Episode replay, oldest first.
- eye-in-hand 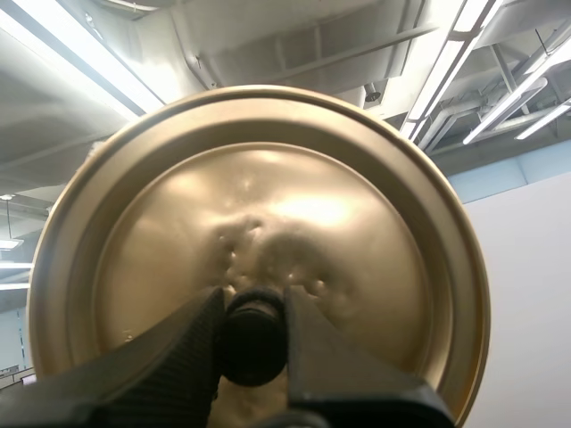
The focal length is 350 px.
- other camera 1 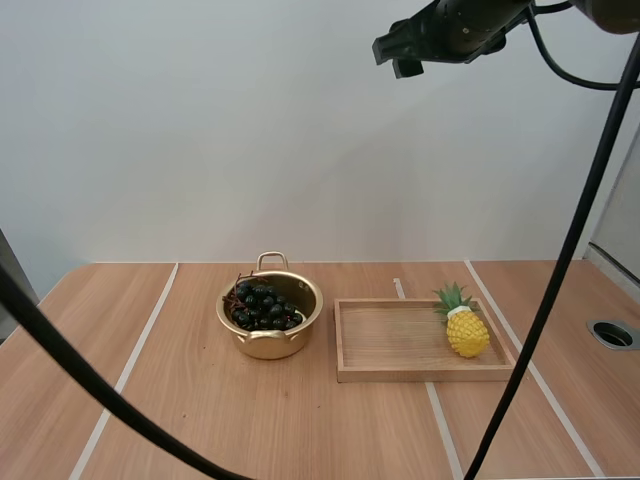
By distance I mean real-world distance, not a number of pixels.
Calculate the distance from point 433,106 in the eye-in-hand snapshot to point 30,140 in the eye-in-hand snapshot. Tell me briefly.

Straight line: 2.67 metres.

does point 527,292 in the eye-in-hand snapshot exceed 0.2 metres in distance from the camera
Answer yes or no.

yes

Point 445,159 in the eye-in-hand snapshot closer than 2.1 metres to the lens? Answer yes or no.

no

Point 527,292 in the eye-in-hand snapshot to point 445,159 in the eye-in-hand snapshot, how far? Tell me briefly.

Roughly 4.05 metres.

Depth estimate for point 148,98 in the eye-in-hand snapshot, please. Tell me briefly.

I'd say 1.84 metres.

